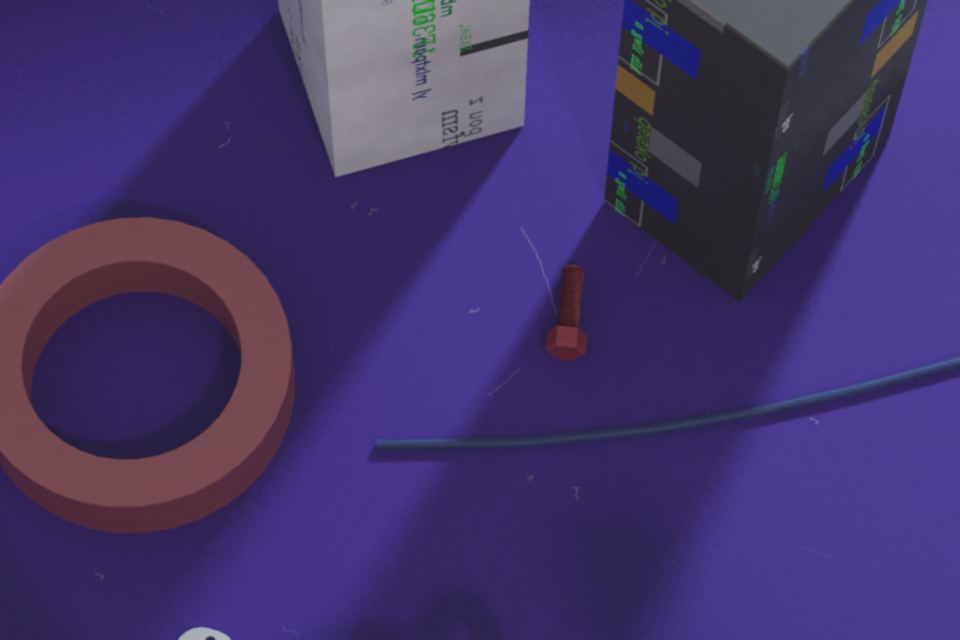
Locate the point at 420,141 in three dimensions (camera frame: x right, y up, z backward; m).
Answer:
(-0.022, 0.065, -1.015)

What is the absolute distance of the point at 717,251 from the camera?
0.98 meters

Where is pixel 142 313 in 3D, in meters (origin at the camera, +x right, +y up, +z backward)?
(-0.121, 0.002, -0.994)

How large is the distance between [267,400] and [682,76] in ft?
0.60

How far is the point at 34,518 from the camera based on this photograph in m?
0.96

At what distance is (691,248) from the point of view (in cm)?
99.2

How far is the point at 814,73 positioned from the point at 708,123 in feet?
0.16

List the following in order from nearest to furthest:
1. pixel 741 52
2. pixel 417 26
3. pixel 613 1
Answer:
pixel 741 52 → pixel 417 26 → pixel 613 1

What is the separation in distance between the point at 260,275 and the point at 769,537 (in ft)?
0.65

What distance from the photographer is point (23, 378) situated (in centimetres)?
96.0

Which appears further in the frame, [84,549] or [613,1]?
[613,1]

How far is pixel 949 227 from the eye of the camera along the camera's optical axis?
101.2 cm

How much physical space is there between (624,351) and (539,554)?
83mm

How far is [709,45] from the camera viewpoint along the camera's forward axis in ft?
2.87

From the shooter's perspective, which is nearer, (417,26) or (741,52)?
(741,52)

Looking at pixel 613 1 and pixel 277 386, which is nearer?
pixel 277 386

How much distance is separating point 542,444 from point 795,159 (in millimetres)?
134

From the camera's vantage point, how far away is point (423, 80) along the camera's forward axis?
3.204 ft

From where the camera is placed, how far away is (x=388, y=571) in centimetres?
95.2

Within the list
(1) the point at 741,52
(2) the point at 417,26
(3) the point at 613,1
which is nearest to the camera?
(1) the point at 741,52

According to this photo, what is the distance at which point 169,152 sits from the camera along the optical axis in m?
1.02

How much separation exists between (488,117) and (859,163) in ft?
0.45

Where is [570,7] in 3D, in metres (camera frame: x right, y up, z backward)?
(0.034, 0.118, -1.052)
